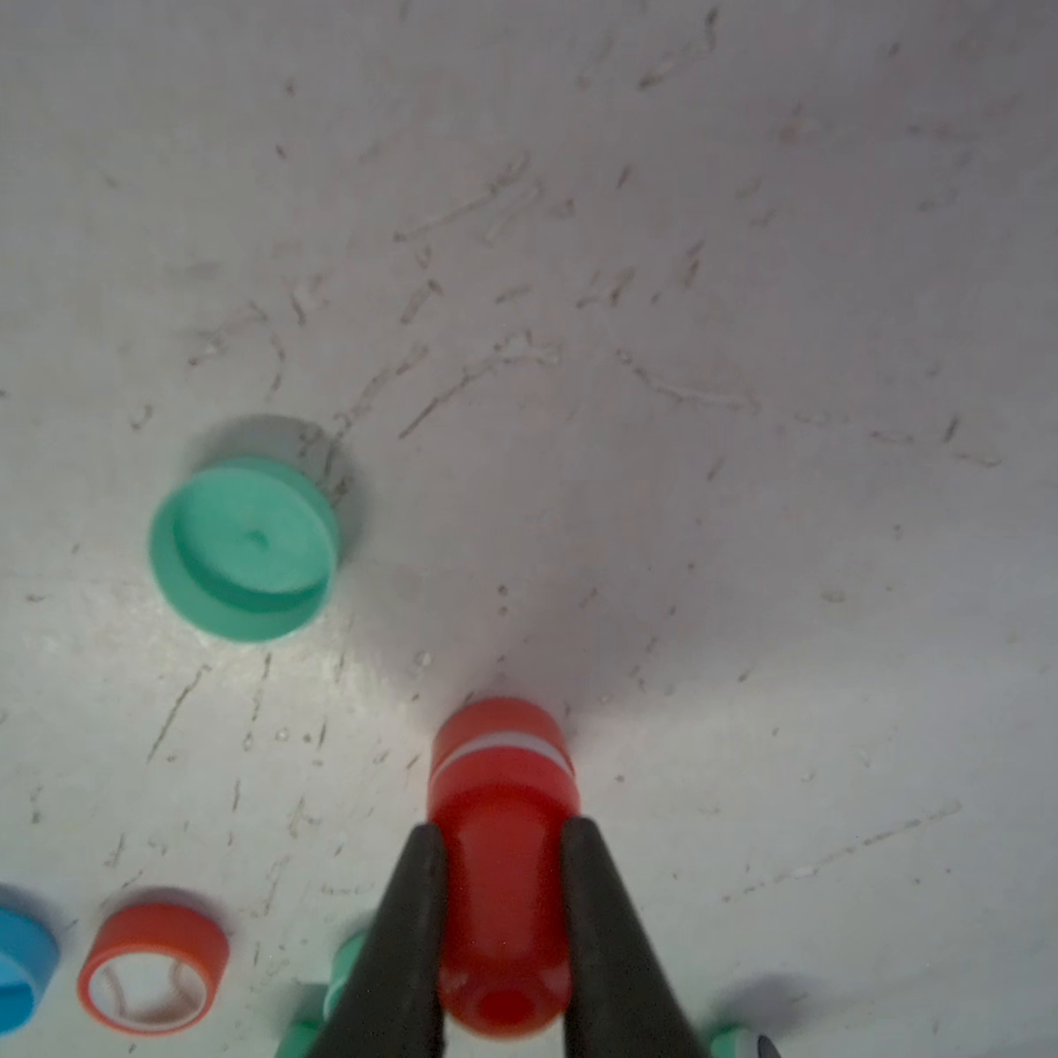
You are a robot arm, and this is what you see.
[request] Can you estimate how wide the green cap at x=247, y=526 actually is? No need to be exact. Spell it out.
[reply] twenty-eight millimetres
